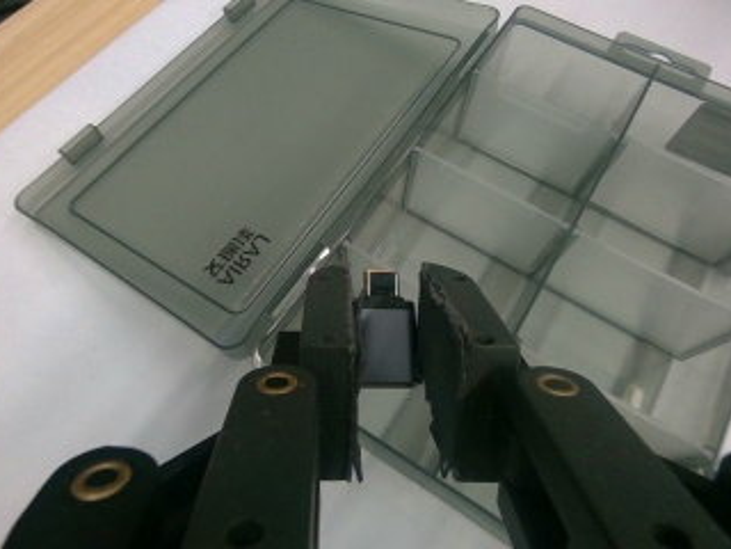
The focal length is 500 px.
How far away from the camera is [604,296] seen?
19.5cm

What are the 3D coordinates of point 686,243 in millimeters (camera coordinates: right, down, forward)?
(135, -13, 214)

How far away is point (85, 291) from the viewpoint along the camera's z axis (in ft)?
0.67

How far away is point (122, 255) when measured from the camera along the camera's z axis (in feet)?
0.68

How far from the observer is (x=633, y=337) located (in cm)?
20.3

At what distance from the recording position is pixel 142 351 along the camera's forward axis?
0.20m

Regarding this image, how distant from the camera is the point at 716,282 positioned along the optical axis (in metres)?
0.21

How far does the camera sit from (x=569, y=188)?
0.742 ft

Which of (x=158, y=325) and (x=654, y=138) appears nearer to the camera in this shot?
(x=158, y=325)

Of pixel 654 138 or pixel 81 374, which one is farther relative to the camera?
pixel 654 138

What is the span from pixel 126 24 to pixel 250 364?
224 mm

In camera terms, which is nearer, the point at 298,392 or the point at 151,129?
the point at 298,392

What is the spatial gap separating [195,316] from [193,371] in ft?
0.08

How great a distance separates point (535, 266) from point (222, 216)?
0.13 m

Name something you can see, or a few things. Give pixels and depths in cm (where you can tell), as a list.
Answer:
- metal plug (384, 332): 9.4 cm
- smoky transparent compartment box (615, 229)

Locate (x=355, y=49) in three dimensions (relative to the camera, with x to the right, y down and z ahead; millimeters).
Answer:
(-6, -120, 263)

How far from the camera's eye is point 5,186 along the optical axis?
0.744 feet

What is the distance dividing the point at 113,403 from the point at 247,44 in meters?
0.19
